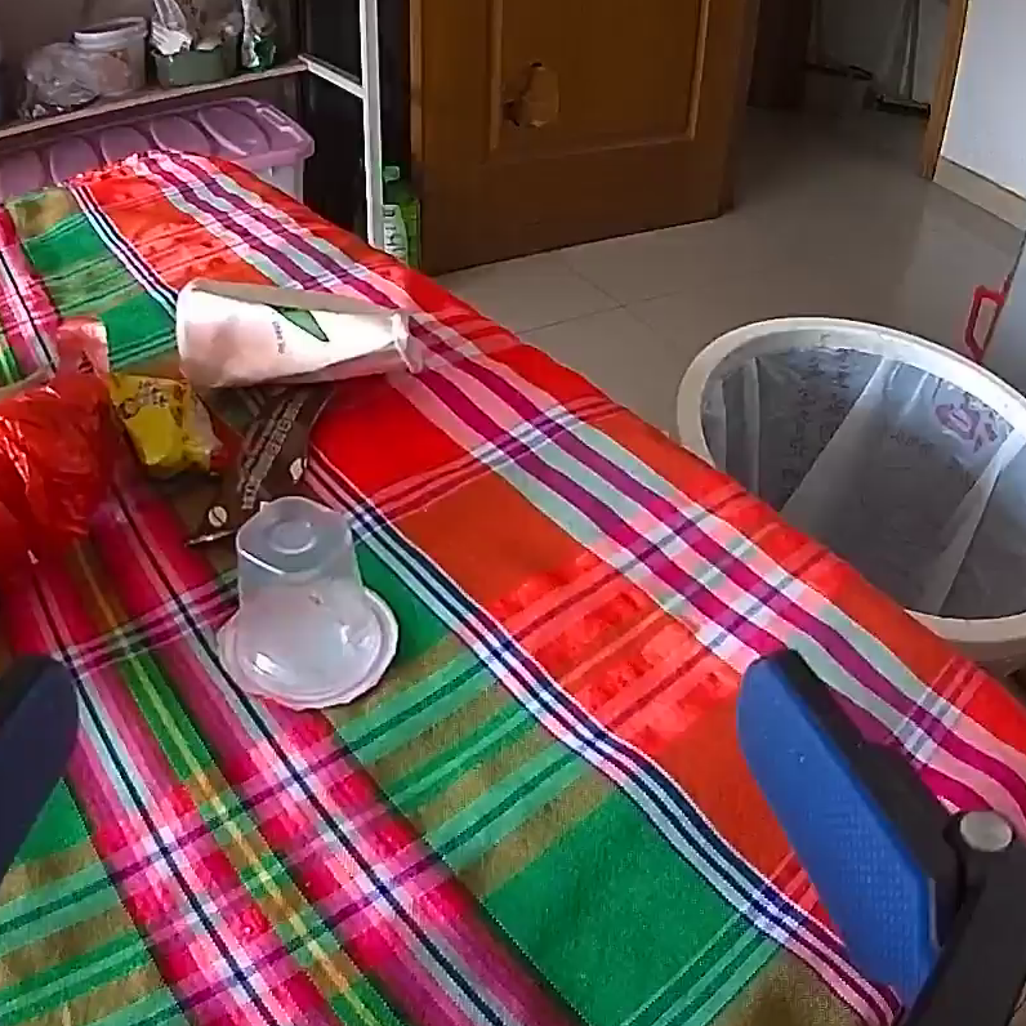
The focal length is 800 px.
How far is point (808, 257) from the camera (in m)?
1.576
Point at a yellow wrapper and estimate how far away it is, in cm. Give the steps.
Location: (169, 429)
Endpoints: (146, 377), (187, 470)
Size in pixels = sqrt((187 - 146)^2 + (470 - 377)^2) = 102 px
True size ≈ 3.3 cm
Depth = focal length * true size / size in pixels = 800 * 3.3 / 102 = 25.9 cm
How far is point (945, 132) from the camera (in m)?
1.995
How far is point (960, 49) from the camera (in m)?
1.813
